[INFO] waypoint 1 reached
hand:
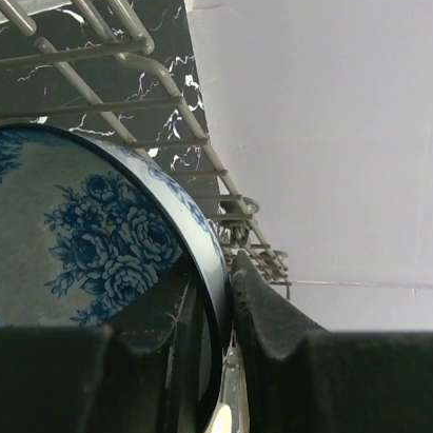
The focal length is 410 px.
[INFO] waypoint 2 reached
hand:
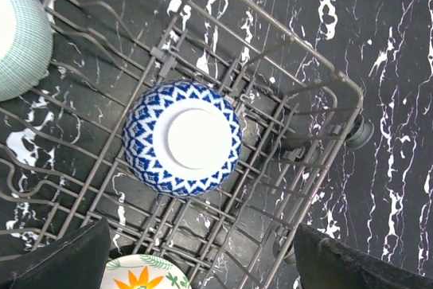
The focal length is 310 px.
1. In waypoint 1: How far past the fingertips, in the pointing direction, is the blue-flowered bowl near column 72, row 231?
10 mm
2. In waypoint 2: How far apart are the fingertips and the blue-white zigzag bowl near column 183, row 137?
120 mm
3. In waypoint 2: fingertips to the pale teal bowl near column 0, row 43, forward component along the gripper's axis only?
138 mm
